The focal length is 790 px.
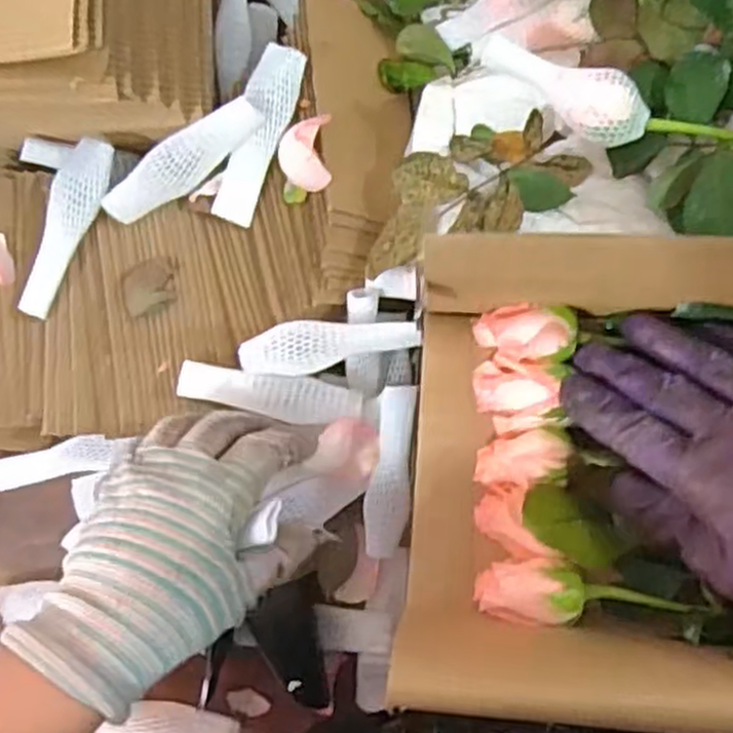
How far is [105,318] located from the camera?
44.7cm

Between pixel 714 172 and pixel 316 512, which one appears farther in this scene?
pixel 316 512

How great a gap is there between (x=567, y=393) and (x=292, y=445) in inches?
5.23

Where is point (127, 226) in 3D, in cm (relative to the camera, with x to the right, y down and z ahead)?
(-13.2, -7.8, 44.8)

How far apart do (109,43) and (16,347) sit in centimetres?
17.7

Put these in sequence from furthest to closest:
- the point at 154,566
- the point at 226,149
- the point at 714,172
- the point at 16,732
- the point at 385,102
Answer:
the point at 385,102 > the point at 226,149 > the point at 714,172 > the point at 154,566 > the point at 16,732

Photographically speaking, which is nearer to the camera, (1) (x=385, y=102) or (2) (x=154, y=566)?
(2) (x=154, y=566)

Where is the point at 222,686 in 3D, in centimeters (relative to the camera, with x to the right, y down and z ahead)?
(-8.5, 19.1, 47.0)

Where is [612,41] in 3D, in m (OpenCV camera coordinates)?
(0.135, -0.178, 0.429)

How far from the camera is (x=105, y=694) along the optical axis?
307 millimetres

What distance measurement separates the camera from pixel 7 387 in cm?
44.3

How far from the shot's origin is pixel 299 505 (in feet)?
1.451

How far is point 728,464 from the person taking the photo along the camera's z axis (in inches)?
11.52

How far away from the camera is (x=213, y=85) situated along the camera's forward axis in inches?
18.52

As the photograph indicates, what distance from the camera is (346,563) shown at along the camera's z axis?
1.544 feet

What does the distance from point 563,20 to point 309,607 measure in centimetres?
37.1

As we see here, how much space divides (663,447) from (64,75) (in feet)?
0.982

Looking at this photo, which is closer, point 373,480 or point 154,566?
point 154,566

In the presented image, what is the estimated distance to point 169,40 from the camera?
1.291 feet

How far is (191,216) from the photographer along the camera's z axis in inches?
17.51

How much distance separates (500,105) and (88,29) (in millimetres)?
214

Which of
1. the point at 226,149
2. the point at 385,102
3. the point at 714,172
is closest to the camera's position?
the point at 714,172

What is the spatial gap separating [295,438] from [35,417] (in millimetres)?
158
